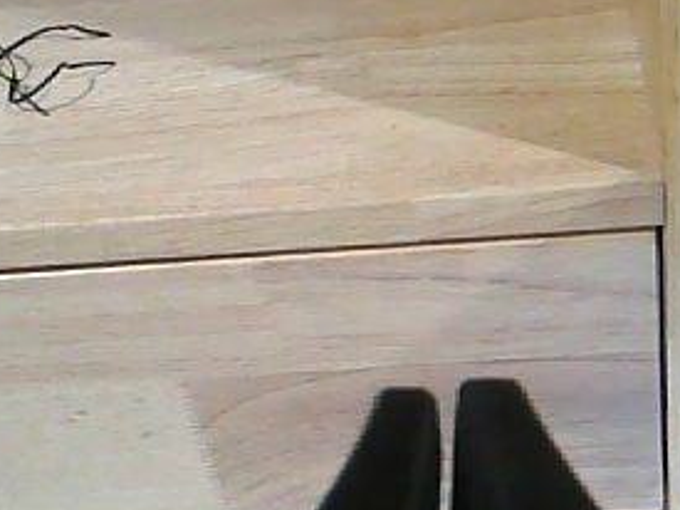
[INFO] proximity winner the surface at x=678, y=308 vs the surface at x=53, y=454: The surface at x=678, y=308.
[INFO] distance between the surface at x=53, y=454 and the surface at x=114, y=384: 1.8 inches.
[INFO] direct distance the surface at x=312, y=147–the surface at x=147, y=97: 3.1 inches.
[INFO] distance from camera to the surface at x=312, y=147: 16.2 inches.
[INFO] camera depth of the surface at x=592, y=18: 17.8 inches.
